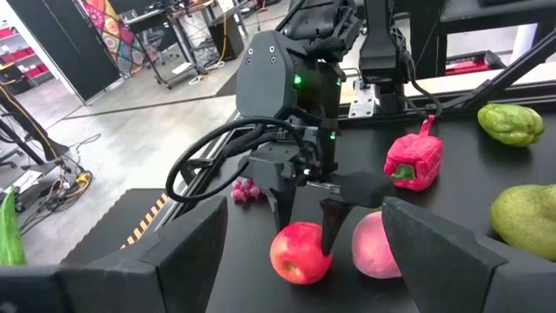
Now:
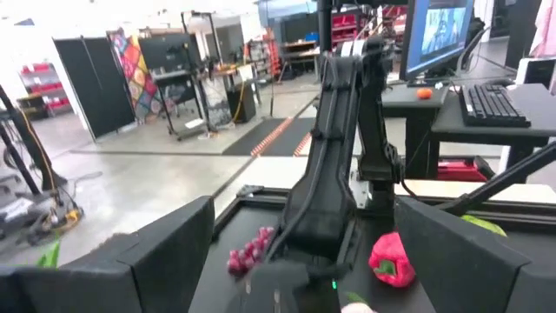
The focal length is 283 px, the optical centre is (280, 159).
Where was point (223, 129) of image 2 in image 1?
[213, 70]
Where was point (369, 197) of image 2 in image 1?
[377, 103]
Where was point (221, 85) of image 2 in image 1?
[201, 21]
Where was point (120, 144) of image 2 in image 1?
[111, 103]
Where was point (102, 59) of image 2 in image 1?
[65, 11]
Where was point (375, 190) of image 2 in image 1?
[383, 94]
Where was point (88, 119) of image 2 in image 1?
[71, 82]
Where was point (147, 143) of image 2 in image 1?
[138, 98]
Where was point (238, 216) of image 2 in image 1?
hidden
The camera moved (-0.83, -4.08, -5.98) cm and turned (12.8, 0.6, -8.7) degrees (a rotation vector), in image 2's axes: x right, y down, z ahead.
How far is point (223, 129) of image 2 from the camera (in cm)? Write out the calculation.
Same point in image 1: (213, 70)
Lens distortion: small
Without the rotation = (213, 70) rotated by (-12.8, -0.6, 8.7) degrees = (222, 127)
Parallax in y = 127 - 129 = -2 px, too small to triangulate
Estimated depth ≈ 426.1 cm
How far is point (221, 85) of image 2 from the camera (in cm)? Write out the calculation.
Same point in image 1: (201, 21)
Lens distortion: small
Without the rotation = (201, 21) rotated by (-12.8, -0.6, 8.7) degrees = (220, 83)
Parallax in y = 83 - 85 = -2 px, too small to triangulate
Estimated depth ≈ 478.1 cm
